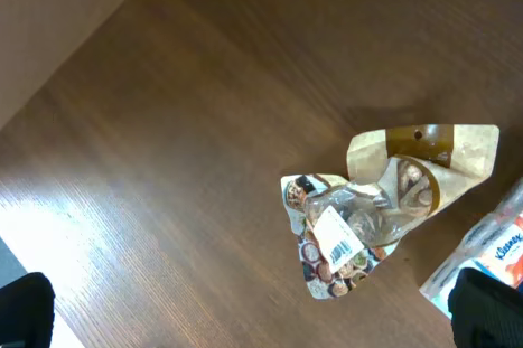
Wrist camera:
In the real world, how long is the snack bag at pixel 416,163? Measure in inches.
8.1
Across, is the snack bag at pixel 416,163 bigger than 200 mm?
No
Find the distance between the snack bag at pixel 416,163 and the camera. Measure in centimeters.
35.1
